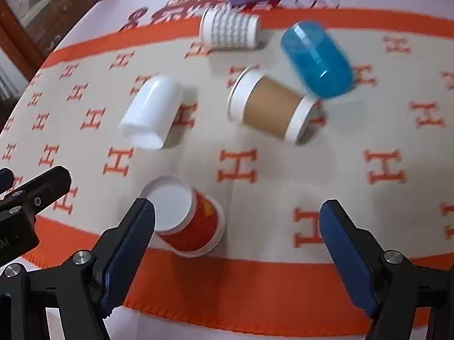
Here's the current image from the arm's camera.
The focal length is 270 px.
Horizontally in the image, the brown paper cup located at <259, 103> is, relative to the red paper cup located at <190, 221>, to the right.
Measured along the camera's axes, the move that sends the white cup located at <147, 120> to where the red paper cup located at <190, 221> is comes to 0.072 metres to the right, 0.094 metres down and 0.099 metres back.
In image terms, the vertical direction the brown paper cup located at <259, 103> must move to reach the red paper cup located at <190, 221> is down.
